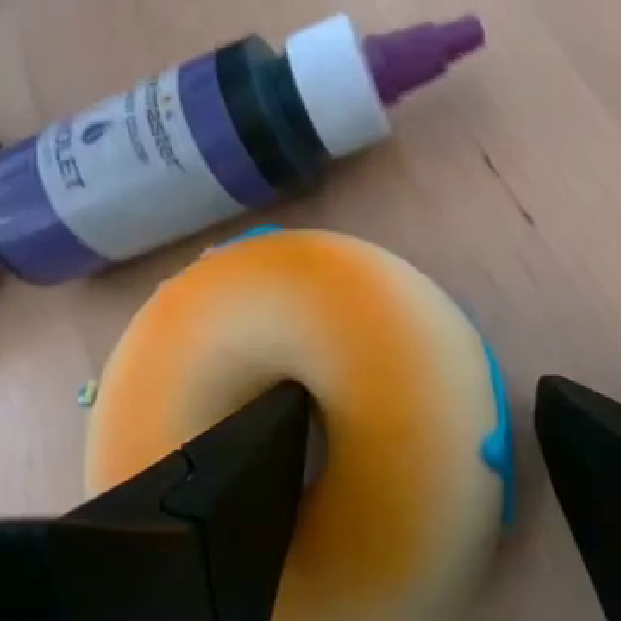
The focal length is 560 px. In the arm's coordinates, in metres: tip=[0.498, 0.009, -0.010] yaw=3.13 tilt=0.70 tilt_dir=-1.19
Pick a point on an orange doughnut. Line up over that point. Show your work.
Orange doughnut: at (328, 388)
Going straight down, the gripper lands at: (431, 402)
Error right in the image: about -0.012 m
Error up in the image: about 0.000 m
Image right, in the arm's axes = (cos(yaw), sin(yaw)) = (cos(3.13), sin(3.13)) = (-1.000, 0.012)
Image up, in the arm's axes = (-sin(yaw), cos(yaw)) = (-0.012, -1.000)
Move = error right * image right + error up * image up = -0.012 * (-1.000, 0.012) + 0.000 * (-0.012, -1.000) = (0.012, 0.000) m
Target = tip + move = (0.498, 0.009) + (0.012, 0.000) = (0.510, 0.009) m
Distance to move = sqrt(0.012^2 + 0.000^2) = 0.012 m
Lined up already (within 0.02 m)? 0.012 < 0.02, so yes
